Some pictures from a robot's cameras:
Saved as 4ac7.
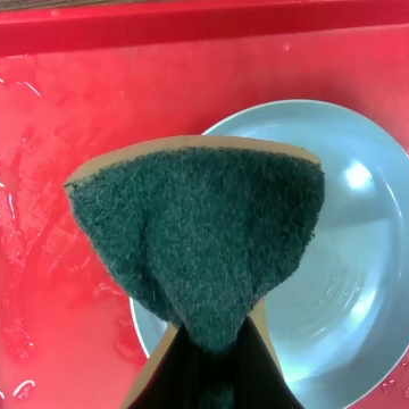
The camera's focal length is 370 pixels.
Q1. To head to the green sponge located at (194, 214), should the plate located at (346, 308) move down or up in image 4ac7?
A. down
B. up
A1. B

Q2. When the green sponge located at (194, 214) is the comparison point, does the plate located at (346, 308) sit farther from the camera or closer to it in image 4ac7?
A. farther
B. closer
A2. A

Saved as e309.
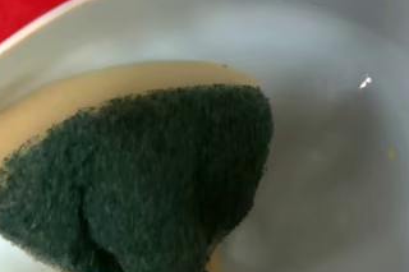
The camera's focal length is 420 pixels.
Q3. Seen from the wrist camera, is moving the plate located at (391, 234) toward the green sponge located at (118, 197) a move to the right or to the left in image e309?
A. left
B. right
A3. A

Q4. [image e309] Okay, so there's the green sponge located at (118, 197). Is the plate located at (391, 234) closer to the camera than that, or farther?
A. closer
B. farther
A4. B

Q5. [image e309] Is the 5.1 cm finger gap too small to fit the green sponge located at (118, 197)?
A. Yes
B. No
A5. B

